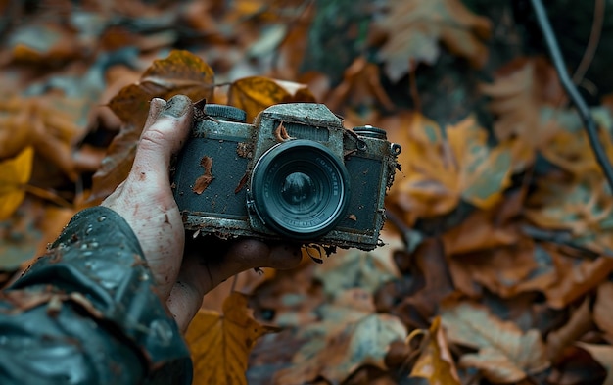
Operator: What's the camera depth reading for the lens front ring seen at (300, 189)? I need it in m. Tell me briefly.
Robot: Maybe 0.592 meters.
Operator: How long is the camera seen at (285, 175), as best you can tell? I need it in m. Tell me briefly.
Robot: Roughly 0.134 meters.
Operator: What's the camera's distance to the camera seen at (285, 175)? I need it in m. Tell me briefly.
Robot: 0.587 meters.
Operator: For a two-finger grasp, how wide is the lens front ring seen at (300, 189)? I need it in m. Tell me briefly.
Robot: Around 0.062 meters, I'd say.
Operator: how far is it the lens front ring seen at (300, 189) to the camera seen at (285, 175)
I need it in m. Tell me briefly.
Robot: Close to 0.013 meters.
